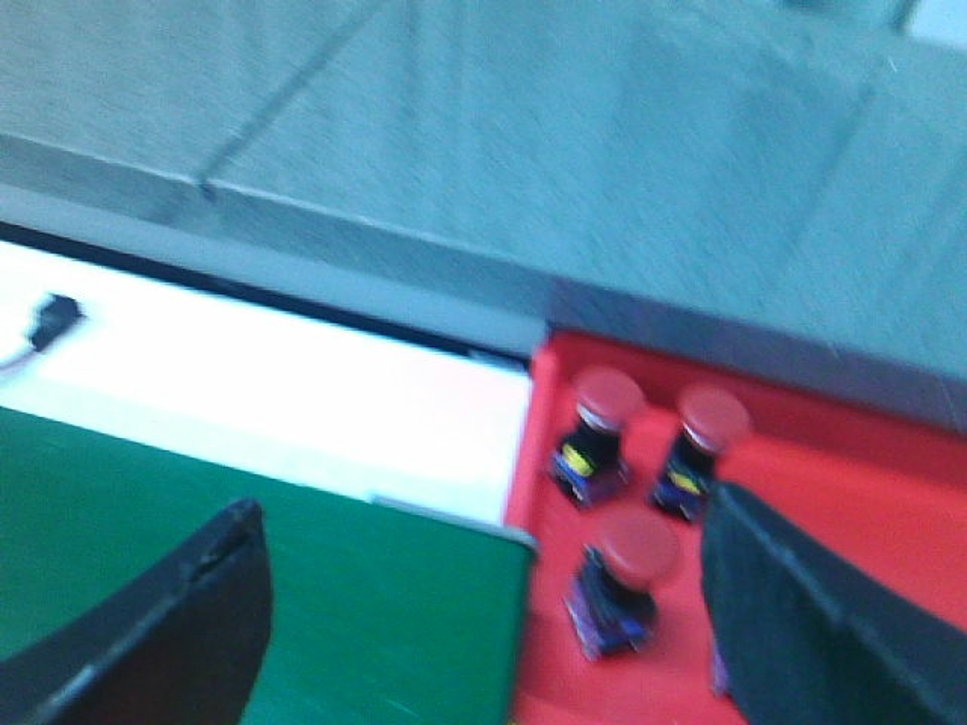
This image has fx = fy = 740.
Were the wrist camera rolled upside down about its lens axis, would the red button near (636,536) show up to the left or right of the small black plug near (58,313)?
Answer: left
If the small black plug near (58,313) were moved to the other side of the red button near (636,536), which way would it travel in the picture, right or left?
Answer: right
